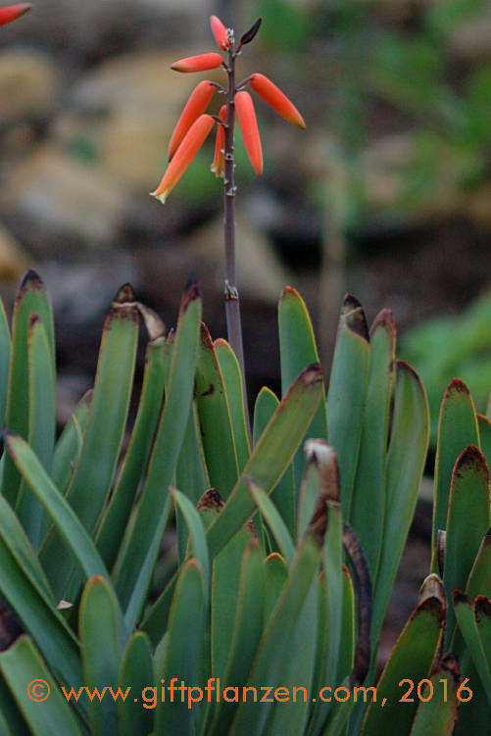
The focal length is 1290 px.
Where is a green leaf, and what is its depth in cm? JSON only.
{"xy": [160, 465], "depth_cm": 60.7}
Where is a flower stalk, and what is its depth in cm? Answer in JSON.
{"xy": [225, 151], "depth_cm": 64.5}
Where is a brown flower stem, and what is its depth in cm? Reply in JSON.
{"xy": [229, 236], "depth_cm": 64.4}
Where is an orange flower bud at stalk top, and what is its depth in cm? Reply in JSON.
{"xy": [184, 155], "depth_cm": 65.1}
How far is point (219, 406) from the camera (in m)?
0.636
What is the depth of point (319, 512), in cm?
52.6
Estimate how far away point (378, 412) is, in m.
0.661
